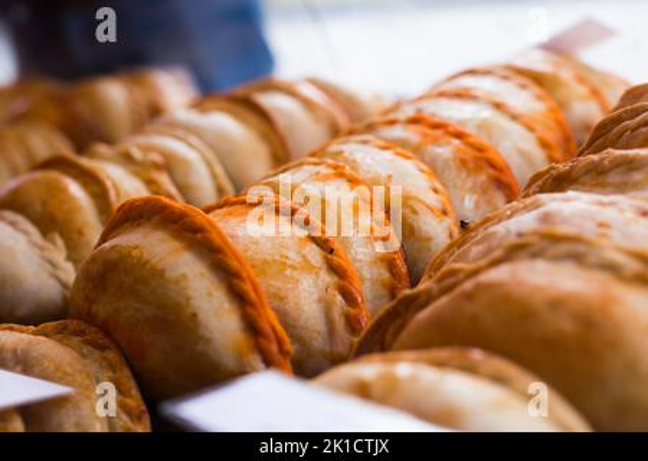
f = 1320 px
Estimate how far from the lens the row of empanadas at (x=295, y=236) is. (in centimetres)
59.5 centimetres
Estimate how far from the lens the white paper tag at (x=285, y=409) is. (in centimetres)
43.9 centimetres
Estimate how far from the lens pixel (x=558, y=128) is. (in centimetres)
79.3 centimetres
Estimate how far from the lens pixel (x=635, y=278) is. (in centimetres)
46.2 centimetres
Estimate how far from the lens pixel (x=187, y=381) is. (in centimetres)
54.7 centimetres
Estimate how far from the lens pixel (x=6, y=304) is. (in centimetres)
71.1 centimetres
